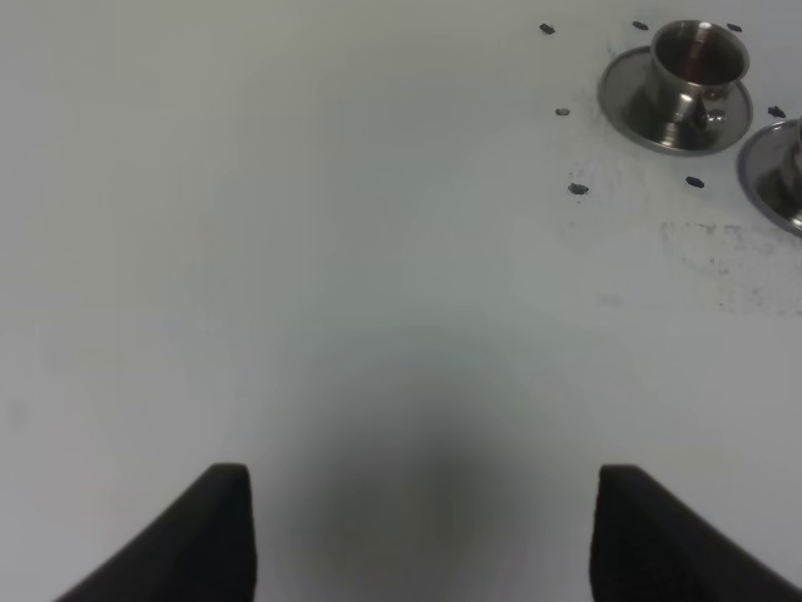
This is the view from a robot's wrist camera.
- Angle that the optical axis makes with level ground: 56 deg
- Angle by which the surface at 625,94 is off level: 25 deg
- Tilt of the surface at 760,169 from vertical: 71 deg
